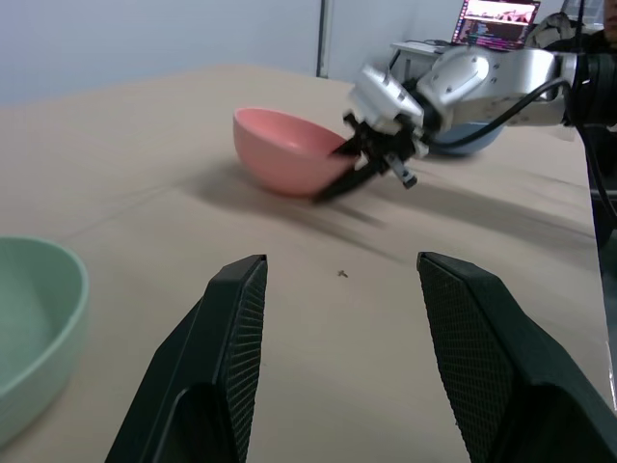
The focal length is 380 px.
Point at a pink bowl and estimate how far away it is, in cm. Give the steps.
Pixel: (283, 149)
Opposite edges: (235, 136), (340, 173)
Size in pixels = √((340 - 235)² + (173 - 136)²) = 111 px
True size ≈ 10.7 cm
Depth = focal length · true size / size in pixels = 380 · 10.7 / 111 = 36.6 cm
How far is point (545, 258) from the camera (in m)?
0.336
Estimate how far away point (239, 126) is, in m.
0.357
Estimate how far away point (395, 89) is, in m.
0.316
